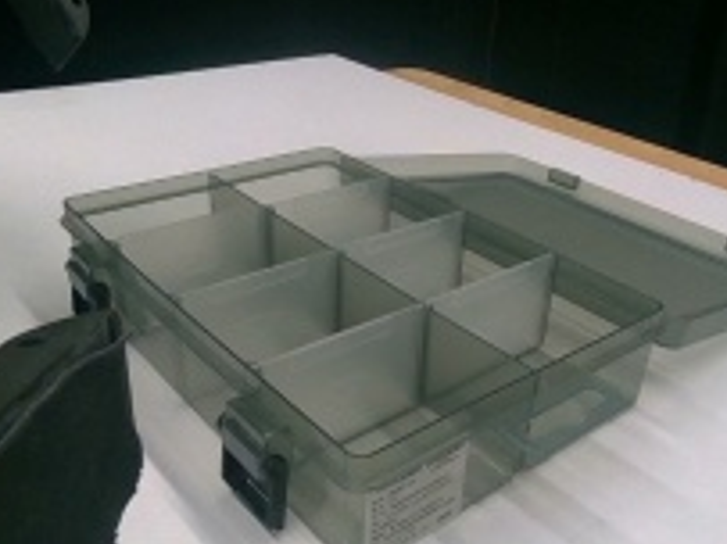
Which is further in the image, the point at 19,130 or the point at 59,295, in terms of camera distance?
the point at 19,130

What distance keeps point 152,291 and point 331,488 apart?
0.093 metres

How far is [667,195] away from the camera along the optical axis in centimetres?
46.0

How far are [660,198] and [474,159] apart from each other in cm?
11.6

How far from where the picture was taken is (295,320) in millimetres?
280

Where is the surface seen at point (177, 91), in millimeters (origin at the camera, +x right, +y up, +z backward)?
(-139, 137, -605)

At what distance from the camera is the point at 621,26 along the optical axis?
1.463 meters

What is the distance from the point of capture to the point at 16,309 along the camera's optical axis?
1.039ft

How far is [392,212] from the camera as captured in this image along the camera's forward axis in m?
0.360

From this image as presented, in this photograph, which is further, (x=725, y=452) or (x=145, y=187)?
(x=145, y=187)

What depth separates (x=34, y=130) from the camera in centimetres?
51.1

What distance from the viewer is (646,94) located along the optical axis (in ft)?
4.953

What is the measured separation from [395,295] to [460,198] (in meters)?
0.170

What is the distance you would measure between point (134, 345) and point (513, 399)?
151mm

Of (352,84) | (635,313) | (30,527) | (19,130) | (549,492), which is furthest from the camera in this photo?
(352,84)

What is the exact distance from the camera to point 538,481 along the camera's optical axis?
9.27 inches

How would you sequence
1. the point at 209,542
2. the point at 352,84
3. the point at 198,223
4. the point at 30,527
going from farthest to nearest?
1. the point at 352,84
2. the point at 198,223
3. the point at 209,542
4. the point at 30,527

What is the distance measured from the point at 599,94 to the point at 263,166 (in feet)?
4.304

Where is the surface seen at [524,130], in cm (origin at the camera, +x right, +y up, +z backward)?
(11.9, 10.3, -56.5)

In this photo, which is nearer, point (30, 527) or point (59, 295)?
point (30, 527)

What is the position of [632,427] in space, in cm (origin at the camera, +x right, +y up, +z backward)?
(9.3, -5.4, -26.0)

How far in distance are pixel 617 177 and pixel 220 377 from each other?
13.54 inches

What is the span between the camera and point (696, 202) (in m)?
0.450
